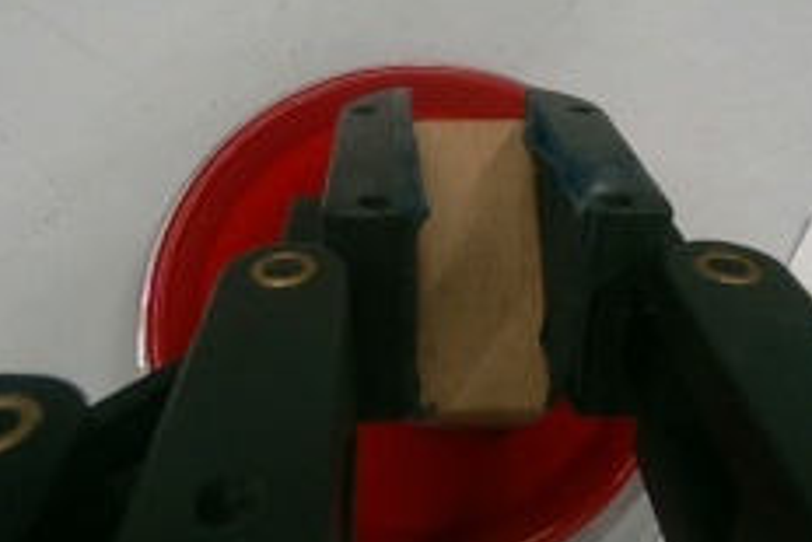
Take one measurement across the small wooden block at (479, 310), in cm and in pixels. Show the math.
Actual span ≈ 3.8 cm
Endpoints: (470, 125), (485, 425)
Span in the image = √((485 - 470)² + (425 - 125)²) = 300 px
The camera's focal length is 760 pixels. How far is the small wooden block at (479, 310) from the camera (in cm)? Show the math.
Depth = focal length × actual span / span in the image = 760 × 3.8 / 300 = 9.6 cm
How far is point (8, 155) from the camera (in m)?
0.132
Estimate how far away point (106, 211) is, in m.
0.128
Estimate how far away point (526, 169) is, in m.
0.098
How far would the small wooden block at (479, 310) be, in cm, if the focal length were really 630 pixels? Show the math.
Depth = focal length × actual span / span in the image = 630 × 3.8 / 300 = 8.0 cm
